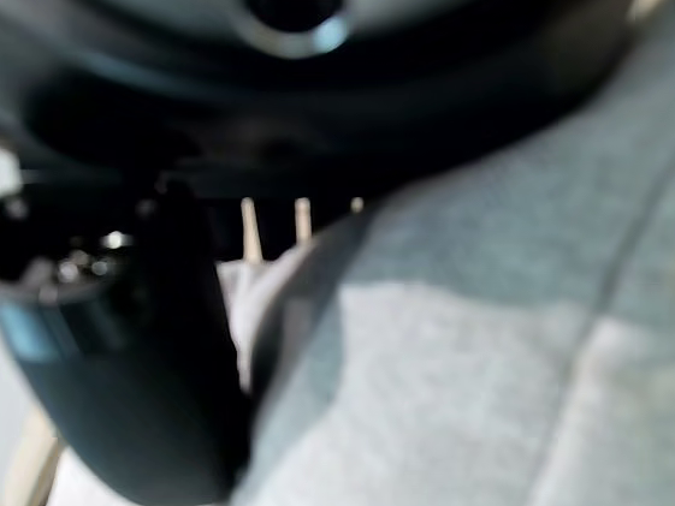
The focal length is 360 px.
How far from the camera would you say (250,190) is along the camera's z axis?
7.4 centimetres

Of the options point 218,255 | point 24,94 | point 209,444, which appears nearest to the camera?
point 24,94

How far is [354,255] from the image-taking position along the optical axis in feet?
0.23

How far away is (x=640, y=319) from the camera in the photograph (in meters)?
0.06

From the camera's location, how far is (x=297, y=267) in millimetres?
80

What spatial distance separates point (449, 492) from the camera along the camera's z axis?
52 millimetres

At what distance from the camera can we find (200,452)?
0.222 feet

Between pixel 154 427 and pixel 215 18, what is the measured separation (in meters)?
0.06

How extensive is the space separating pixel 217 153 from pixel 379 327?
40 mm

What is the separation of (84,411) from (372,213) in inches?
2.46

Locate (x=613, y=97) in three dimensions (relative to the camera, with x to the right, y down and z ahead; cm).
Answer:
(4.6, -2.6, 6.4)

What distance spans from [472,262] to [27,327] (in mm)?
70

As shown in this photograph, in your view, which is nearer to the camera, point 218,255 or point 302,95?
point 302,95

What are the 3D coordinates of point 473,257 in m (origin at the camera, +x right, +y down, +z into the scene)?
(0.023, 0.001, 0.062)

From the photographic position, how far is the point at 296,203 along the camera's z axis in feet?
0.31

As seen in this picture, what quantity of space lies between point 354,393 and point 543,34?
0.195 feet

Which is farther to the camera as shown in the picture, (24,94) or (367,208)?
(367,208)

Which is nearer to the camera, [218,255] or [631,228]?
[631,228]

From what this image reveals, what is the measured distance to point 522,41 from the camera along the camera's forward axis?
2.04 inches

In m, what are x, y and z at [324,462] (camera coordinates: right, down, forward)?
(-0.002, 0.035, 0.059)

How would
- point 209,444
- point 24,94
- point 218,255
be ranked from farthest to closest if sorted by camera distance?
point 218,255 > point 209,444 > point 24,94

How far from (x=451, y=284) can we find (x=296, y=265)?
0.04 meters

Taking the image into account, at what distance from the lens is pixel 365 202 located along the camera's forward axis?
8.0 cm
